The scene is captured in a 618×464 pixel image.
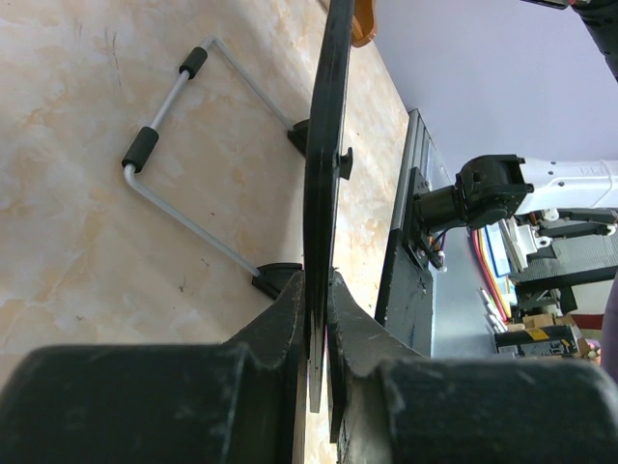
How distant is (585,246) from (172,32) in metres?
2.318

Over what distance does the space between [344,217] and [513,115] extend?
557 mm

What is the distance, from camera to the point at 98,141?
0.187 m

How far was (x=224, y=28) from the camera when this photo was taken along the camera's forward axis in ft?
0.987

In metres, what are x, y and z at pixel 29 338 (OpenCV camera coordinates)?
(-0.109, 0.041, 0.143)

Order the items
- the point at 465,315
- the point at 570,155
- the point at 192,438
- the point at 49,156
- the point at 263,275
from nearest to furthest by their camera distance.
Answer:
the point at 192,438 → the point at 49,156 → the point at 263,275 → the point at 465,315 → the point at 570,155

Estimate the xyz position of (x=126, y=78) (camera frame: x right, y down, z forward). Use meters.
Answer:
(-0.106, -0.086, 0.210)

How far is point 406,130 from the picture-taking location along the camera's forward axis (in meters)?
0.694

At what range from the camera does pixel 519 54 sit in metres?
0.673

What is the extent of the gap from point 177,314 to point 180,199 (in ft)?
0.218

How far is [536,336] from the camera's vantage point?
2.607ft

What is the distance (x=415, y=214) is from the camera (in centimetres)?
54.9

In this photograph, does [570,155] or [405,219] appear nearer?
[405,219]

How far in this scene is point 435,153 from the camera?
2.692 feet

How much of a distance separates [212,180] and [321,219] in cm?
18.2

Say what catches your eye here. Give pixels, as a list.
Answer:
- bent wire stand (179,214)

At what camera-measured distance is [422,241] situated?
53.9cm

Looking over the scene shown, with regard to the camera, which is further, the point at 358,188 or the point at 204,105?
the point at 358,188
